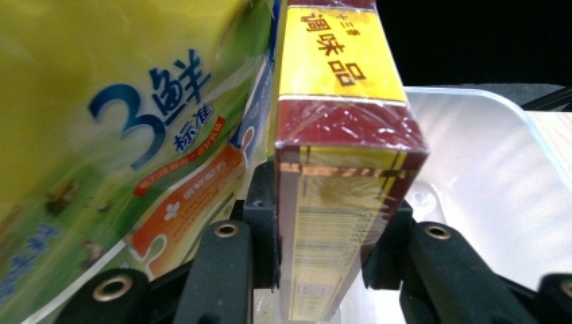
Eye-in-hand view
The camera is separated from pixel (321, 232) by 2.5 inches.
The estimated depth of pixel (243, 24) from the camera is 2.8 inches.
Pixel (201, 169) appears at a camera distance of 3.8 inches.
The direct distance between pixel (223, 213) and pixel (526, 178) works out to 6.7 inches.
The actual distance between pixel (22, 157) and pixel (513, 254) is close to 8.9 inches.
